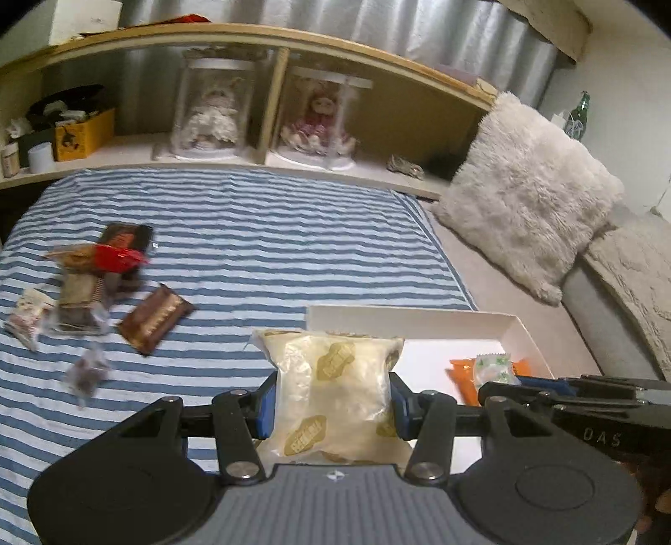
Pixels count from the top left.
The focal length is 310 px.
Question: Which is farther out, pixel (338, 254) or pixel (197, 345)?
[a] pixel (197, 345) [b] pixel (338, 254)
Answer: [b]

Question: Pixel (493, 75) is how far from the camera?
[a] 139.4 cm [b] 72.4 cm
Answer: [b]

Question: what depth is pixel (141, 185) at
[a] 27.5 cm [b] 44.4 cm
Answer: [b]

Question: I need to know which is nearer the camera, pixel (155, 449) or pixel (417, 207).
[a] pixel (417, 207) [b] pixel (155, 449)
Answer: [b]

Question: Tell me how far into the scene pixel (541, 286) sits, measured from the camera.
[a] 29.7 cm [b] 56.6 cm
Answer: [b]

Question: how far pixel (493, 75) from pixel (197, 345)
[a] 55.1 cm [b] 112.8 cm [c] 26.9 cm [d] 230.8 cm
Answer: [b]

